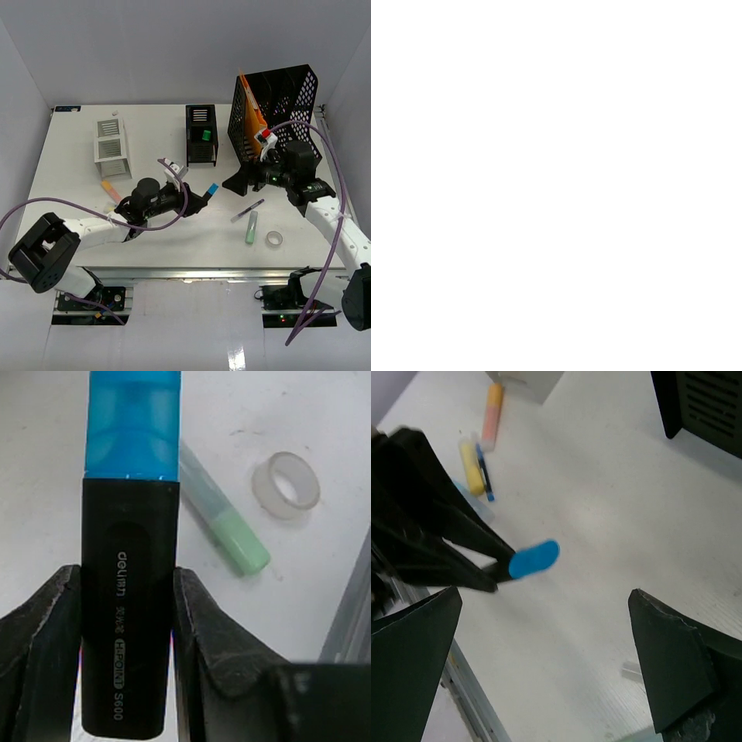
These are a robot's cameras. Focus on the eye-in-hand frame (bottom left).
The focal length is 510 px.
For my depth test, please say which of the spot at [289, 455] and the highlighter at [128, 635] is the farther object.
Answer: The spot at [289, 455] is more distant.
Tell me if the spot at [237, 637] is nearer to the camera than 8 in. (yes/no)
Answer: Yes.
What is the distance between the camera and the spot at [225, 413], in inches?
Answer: It's 16 in away.
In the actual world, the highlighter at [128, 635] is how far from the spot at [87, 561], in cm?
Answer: I get 2 cm.
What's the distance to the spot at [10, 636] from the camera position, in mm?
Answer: 91 mm from the camera.
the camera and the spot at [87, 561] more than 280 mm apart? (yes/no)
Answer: No.
